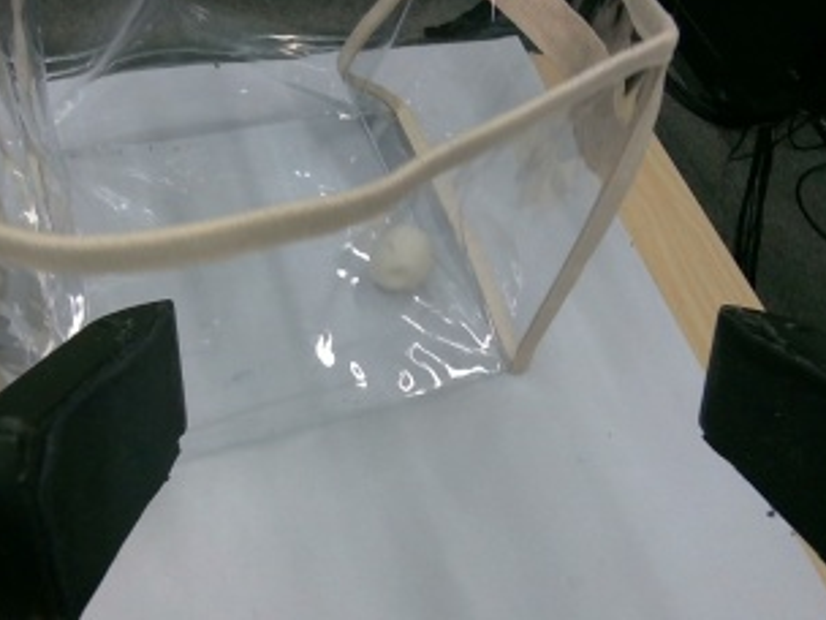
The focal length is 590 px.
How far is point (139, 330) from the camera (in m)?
0.079
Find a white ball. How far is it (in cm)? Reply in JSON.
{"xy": [400, 259], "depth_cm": 37.1}
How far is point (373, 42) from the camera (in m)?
0.357
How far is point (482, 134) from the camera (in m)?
0.146
